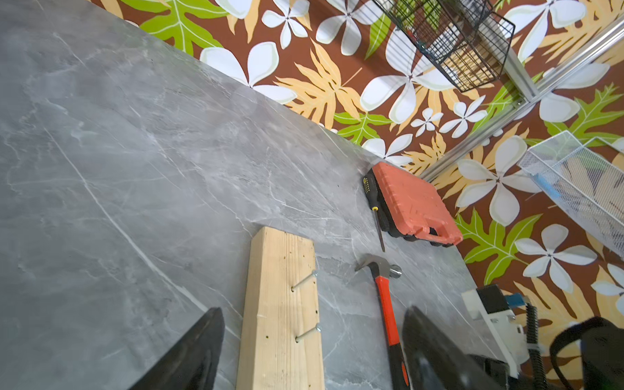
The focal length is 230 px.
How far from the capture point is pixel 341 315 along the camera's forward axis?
341 millimetres

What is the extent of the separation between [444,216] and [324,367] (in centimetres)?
51.5

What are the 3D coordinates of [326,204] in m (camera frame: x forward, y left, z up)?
(0.465, -0.029, -0.018)

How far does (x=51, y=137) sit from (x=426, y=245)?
2.356 feet

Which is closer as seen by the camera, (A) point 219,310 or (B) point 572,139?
(A) point 219,310

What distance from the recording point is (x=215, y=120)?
1.352 ft

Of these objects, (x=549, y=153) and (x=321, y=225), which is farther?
(x=549, y=153)

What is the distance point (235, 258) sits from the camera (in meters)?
0.30

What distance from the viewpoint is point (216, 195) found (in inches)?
13.02

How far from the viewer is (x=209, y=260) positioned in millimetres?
277

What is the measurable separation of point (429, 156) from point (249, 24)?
72.0cm

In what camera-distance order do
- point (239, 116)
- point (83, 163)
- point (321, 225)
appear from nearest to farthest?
1. point (83, 163)
2. point (321, 225)
3. point (239, 116)

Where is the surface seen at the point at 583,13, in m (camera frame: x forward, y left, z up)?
(0.547, -0.657, 0.410)

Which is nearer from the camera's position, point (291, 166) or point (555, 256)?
point (291, 166)

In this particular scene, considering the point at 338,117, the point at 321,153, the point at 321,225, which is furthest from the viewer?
the point at 338,117

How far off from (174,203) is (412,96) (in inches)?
25.35

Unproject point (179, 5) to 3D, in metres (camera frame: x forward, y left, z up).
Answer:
(0.425, 0.247, 0.333)

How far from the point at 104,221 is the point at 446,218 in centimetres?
71.4

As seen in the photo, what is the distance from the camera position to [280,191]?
0.41 m

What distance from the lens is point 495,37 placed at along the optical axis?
530 millimetres

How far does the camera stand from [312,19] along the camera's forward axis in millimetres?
473

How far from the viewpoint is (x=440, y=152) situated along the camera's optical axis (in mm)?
854

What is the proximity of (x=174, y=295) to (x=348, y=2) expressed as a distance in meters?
0.56
